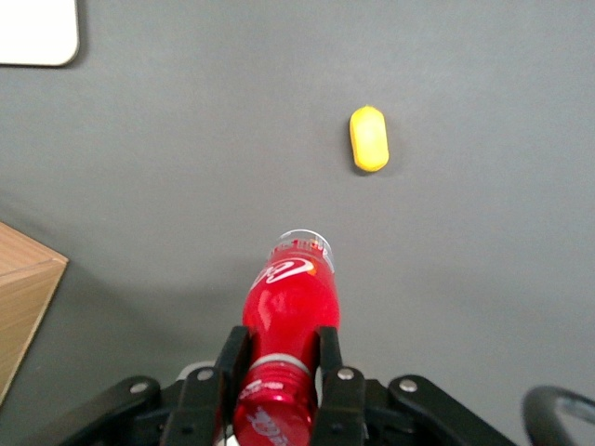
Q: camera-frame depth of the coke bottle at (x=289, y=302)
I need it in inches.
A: 6.2
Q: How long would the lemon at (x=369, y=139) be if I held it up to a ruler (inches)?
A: 3.3
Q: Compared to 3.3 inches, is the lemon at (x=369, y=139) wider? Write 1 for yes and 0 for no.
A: 0
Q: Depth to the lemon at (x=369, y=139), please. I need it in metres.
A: 0.450
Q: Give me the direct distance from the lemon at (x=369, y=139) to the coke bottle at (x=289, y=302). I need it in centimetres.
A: 33.6
